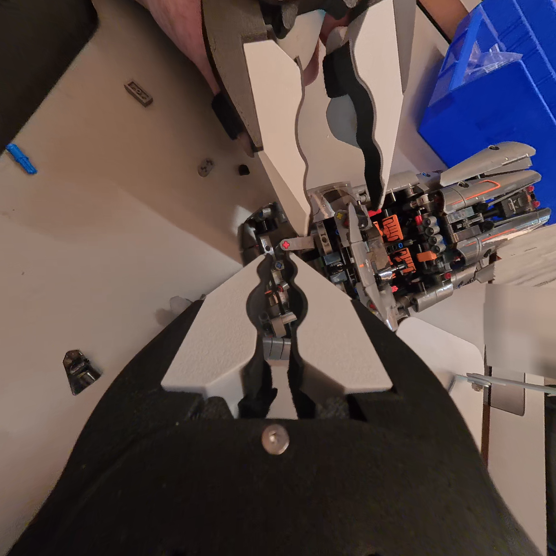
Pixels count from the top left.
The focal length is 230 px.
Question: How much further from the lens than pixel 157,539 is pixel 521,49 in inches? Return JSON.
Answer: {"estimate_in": 11.6}

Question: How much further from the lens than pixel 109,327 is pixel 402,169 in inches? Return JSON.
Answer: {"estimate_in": 5.7}

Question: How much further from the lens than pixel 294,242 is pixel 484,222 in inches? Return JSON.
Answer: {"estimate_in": 2.1}

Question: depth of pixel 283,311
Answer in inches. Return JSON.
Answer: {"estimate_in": 6.5}

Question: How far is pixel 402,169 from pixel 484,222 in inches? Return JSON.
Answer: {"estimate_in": 4.9}

